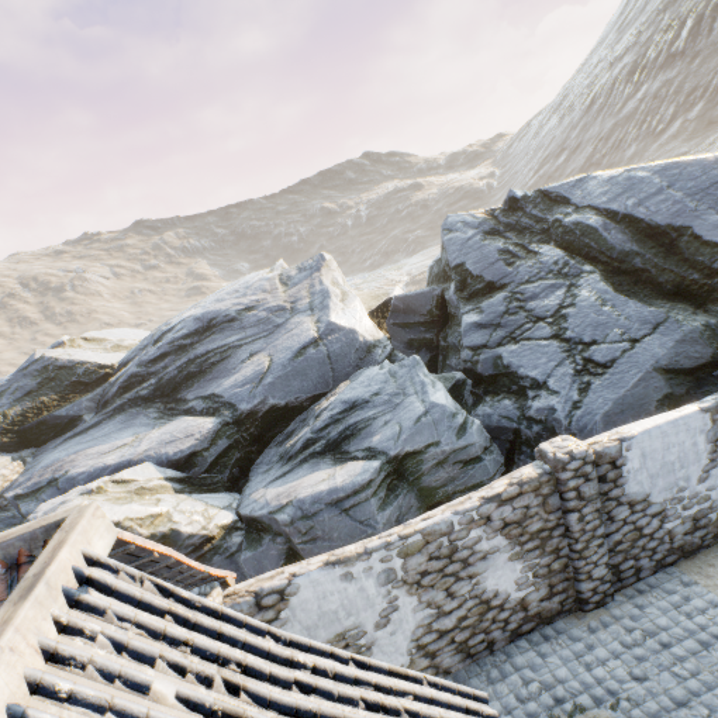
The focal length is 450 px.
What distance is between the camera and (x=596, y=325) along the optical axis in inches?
459

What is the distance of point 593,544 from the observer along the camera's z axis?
758 centimetres

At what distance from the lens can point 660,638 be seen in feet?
23.2

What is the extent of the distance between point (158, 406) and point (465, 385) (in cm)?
1216

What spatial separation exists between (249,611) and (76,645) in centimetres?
449

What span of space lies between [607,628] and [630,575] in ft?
3.79

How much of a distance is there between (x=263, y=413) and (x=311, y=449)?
284 cm

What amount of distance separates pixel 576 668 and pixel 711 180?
1306 centimetres

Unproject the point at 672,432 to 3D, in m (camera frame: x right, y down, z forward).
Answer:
(5.50, 1.32, 7.70)

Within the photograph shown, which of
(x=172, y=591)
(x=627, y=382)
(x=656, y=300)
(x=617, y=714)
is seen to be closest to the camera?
(x=172, y=591)

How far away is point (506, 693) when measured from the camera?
696 centimetres

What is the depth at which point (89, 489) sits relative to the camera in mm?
11554

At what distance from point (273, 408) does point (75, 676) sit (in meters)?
12.7

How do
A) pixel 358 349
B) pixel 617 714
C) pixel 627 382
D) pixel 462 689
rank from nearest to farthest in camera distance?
pixel 462 689 → pixel 617 714 → pixel 627 382 → pixel 358 349

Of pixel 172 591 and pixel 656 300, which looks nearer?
pixel 172 591

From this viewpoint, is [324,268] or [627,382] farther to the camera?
[324,268]

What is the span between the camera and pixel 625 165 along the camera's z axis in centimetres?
6689

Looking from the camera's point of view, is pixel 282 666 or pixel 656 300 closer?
pixel 282 666

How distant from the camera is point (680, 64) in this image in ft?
219

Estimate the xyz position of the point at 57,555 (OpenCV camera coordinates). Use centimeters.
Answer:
(-191, 125, 284)

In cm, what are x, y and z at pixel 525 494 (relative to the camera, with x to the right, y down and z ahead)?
(274, 225, 721)

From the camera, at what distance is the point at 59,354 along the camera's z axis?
22.5 m

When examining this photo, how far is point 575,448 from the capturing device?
726cm
